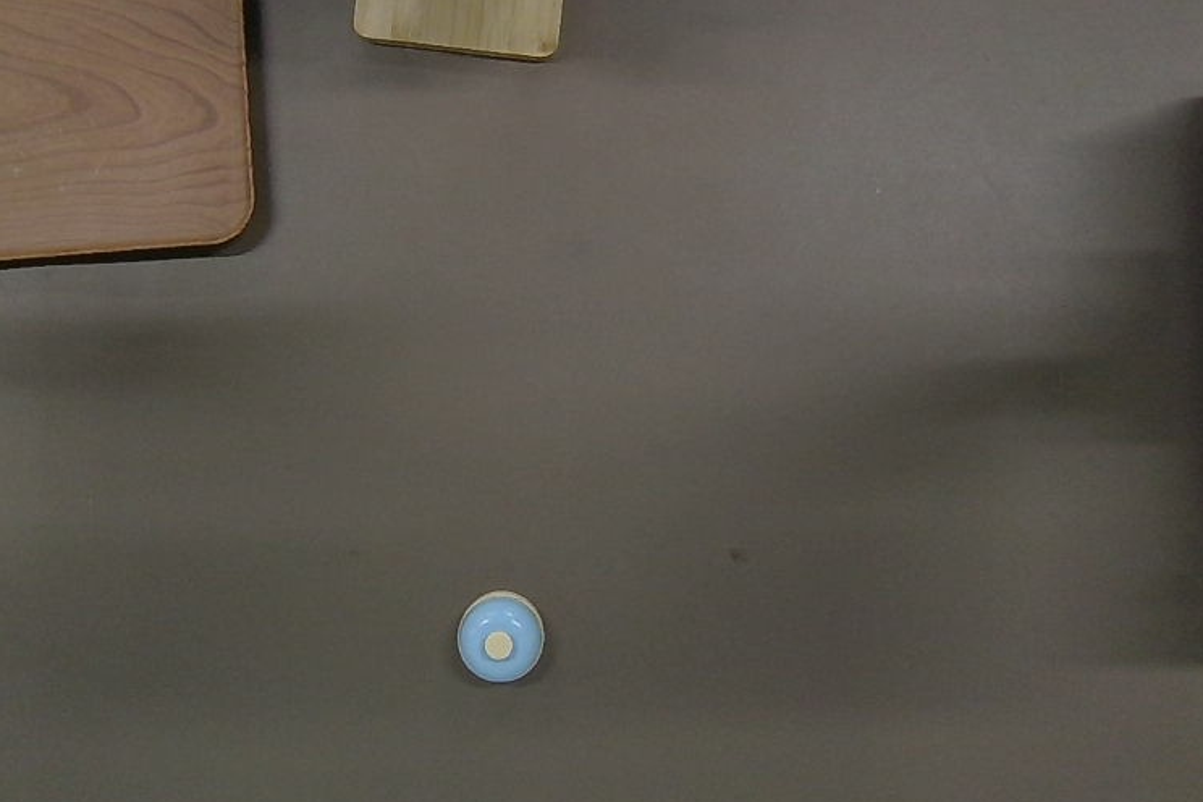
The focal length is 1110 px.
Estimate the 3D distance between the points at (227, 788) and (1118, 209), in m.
0.804
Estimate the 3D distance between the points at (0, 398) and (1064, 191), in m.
0.831
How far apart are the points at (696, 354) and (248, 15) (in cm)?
43.7
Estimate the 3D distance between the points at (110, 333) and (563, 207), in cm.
36.0
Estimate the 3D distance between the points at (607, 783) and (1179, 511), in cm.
47.9
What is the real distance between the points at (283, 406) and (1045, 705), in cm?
61.5
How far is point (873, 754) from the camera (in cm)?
81.9
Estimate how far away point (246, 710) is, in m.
0.823
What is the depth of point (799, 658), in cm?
83.4
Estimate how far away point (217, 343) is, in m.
0.849
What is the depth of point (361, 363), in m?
0.851
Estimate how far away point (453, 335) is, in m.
0.851
